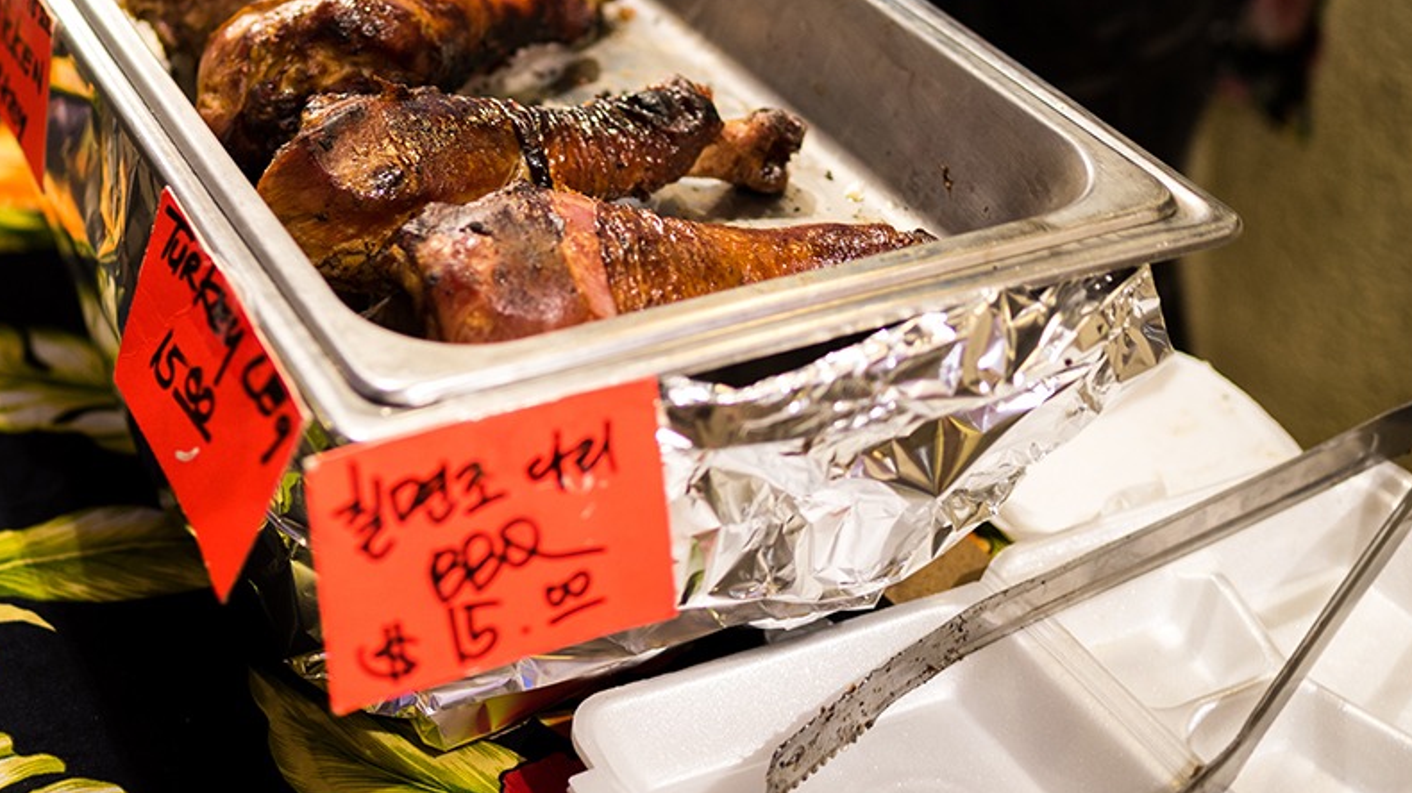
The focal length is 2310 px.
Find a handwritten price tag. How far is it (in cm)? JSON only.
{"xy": [202, 395], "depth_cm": 73.4}
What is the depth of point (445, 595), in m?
0.681
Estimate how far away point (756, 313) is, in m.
0.712
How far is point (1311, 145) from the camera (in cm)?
160.9
